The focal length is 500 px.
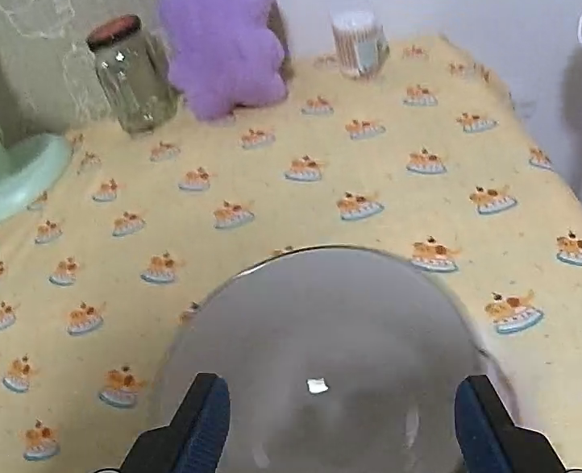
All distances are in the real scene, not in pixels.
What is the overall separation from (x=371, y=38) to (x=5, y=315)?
509 mm

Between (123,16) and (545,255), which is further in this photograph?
(123,16)

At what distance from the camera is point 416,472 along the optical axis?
5.94 inches

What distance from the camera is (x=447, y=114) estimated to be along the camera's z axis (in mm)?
496

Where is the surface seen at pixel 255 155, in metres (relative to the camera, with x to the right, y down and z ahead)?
(-0.037, -0.085, 0.516)

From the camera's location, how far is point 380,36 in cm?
57.3

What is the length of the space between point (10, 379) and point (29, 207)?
259 mm

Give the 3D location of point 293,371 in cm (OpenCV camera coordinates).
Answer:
(0.0, 5.6, 20.4)

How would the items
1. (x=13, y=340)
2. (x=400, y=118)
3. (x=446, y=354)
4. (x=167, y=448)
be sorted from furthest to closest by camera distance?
1. (x=400, y=118)
2. (x=13, y=340)
3. (x=446, y=354)
4. (x=167, y=448)

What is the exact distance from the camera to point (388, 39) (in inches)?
25.61

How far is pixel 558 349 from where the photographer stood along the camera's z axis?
0.944 ft

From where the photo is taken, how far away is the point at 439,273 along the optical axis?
1.168 ft

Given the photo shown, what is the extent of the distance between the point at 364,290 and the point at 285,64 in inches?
20.53

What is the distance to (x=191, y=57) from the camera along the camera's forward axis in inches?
21.66

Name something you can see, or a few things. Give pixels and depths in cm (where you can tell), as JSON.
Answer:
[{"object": "clear glass bowl", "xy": [337, 401]}, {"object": "yellow patterned cloth", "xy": [264, 208], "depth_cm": 45.4}]

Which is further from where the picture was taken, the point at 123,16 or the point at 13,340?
the point at 123,16

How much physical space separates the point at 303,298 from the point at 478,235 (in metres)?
0.216

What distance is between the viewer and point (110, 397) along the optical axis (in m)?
0.347
